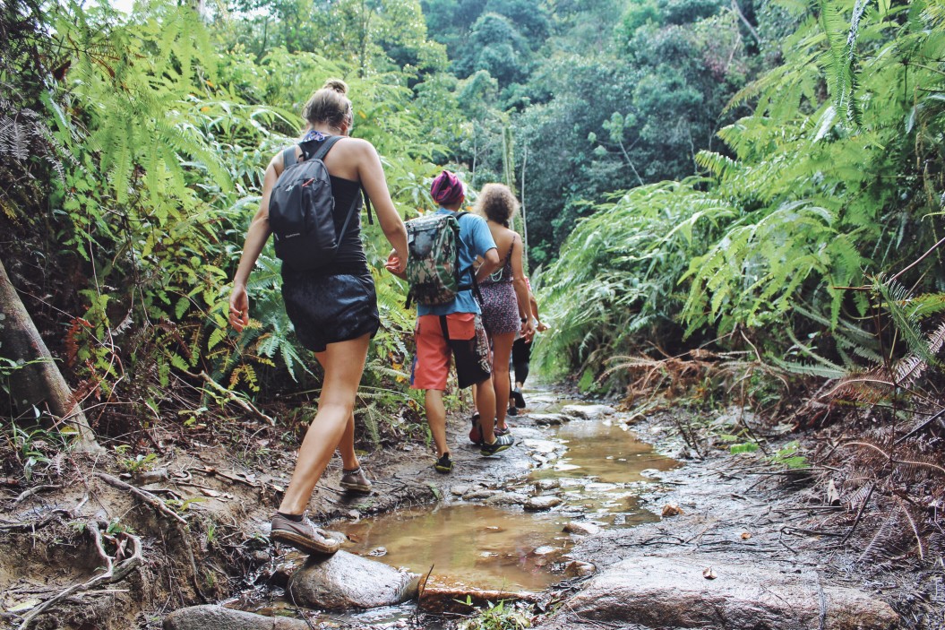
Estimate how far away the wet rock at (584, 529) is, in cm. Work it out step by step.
Endpoints: (563, 526), (600, 530)
Actual size ≈ 17.0 cm
Size in pixels = √((600 - 563)² + (530 - 526)²) = 37 px
Focal length ≈ 640 px
Distance = focal length × actual size / size in pixels = 640 × 17.0 / 37 = 294.1 cm
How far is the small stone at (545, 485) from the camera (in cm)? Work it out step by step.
Endpoints: (534, 485), (559, 483)
Actual size ≈ 15.6 cm
Size in pixels = √((559 - 534)² + (485 - 483)²) = 25 px
Distance = focal length × actual size / size in pixels = 640 × 15.6 / 25 = 399.4 cm
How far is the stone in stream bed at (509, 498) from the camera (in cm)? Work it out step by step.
Endpoints: (487, 498), (527, 498)
Actual size ≈ 22.3 cm
Size in pixels = 527 - 487 = 40 px
Distance = focal length × actual size / size in pixels = 640 × 22.3 / 40 = 356.8 cm
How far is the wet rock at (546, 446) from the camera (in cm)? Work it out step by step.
Endpoints: (521, 444), (565, 448)
Actual size ≈ 35.8 cm
Size in pixels = √((565 - 521)² + (448 - 444)²) = 44 px
Distance = focal length × actual size / size in pixels = 640 × 35.8 / 44 = 520.7 cm
